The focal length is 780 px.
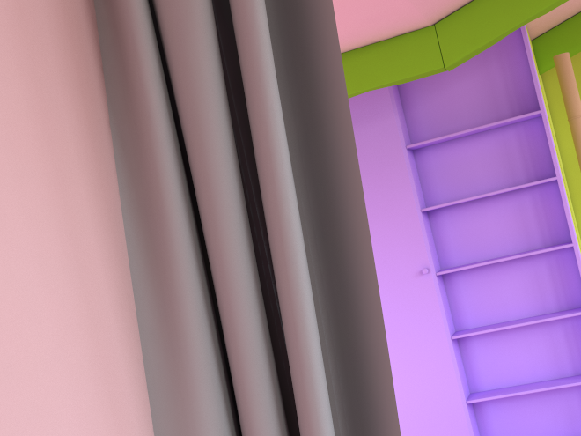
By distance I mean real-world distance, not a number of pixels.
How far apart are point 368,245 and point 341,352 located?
20cm

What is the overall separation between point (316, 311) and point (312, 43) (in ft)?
1.27

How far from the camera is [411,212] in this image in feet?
18.3

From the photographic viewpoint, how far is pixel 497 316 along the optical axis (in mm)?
5624

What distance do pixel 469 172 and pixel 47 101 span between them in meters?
4.91

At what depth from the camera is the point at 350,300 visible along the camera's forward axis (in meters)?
1.10

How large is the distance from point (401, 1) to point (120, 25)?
10.4ft

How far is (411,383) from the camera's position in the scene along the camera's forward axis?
18.4ft

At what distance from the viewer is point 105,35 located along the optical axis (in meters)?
1.19

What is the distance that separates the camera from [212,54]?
1.06m

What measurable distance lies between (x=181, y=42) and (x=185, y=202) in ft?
0.71

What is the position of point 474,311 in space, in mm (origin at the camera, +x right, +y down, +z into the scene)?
(1364, 691, 5685)

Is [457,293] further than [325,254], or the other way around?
[457,293]

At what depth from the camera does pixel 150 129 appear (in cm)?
110

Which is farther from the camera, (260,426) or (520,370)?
(520,370)

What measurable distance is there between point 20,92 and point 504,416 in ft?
17.3

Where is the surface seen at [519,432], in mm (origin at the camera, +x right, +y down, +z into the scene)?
(1677, 1573, 5593)

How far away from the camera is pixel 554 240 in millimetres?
5466

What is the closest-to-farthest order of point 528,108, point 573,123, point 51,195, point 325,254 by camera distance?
point 51,195
point 325,254
point 528,108
point 573,123

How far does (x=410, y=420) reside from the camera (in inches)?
221

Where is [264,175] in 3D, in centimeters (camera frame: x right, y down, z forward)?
(-3, -6, 103)

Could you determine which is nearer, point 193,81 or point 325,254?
point 193,81

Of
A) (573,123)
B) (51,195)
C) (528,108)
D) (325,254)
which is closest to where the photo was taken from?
(51,195)
